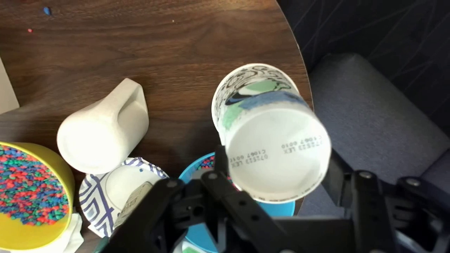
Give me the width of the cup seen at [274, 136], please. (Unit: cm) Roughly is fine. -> about 6 cm
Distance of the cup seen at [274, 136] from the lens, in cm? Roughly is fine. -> about 15 cm
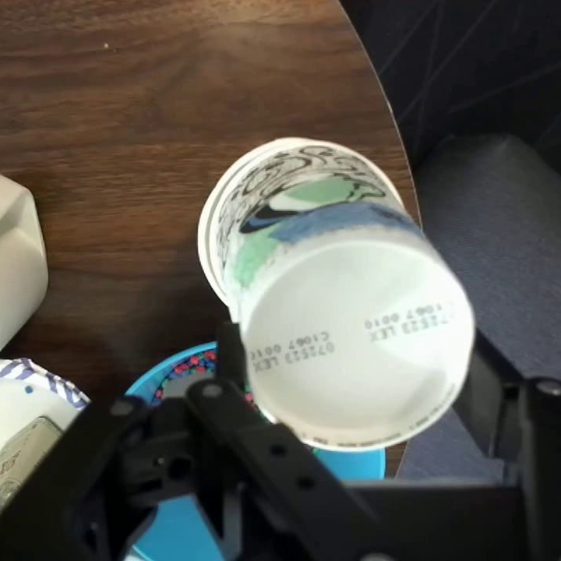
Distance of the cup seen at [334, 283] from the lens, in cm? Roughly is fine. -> about 15 cm
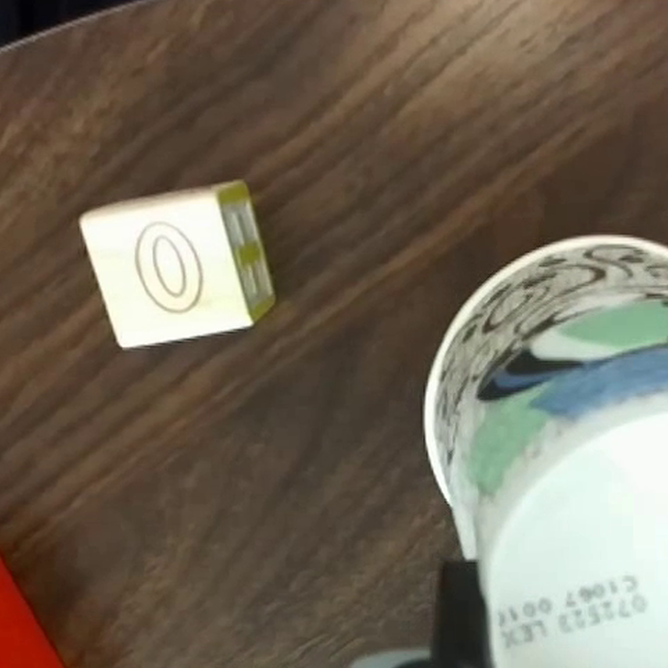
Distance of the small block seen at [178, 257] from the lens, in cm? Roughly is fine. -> about 22 cm
